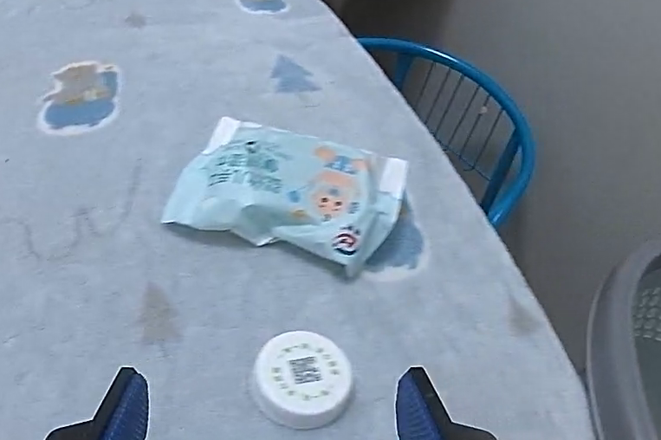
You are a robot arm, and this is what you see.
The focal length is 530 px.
For the pale-blue snack packet versus the small white lid, the bigger one in real life is the pale-blue snack packet.
The move from the small white lid near (304, 378) to the pale-blue snack packet near (261, 183) in camera left/right, up/down and forward/back is 0.7 in to the left, 3.2 in up and 1.8 in forward.
